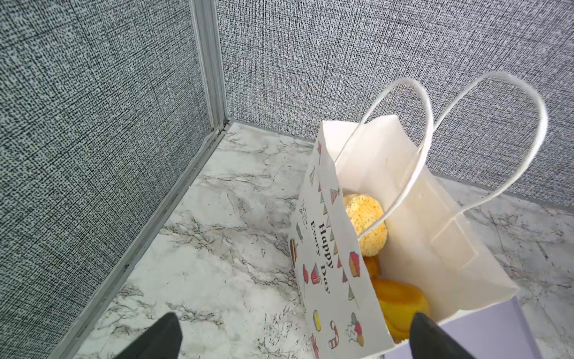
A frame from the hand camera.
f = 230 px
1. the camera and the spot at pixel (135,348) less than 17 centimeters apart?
Yes.
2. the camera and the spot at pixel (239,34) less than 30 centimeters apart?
No.
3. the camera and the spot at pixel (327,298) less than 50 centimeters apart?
Yes.
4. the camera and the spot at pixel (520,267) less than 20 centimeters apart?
No.
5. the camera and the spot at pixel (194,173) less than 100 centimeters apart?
Yes.
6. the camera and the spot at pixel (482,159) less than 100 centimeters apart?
Yes.
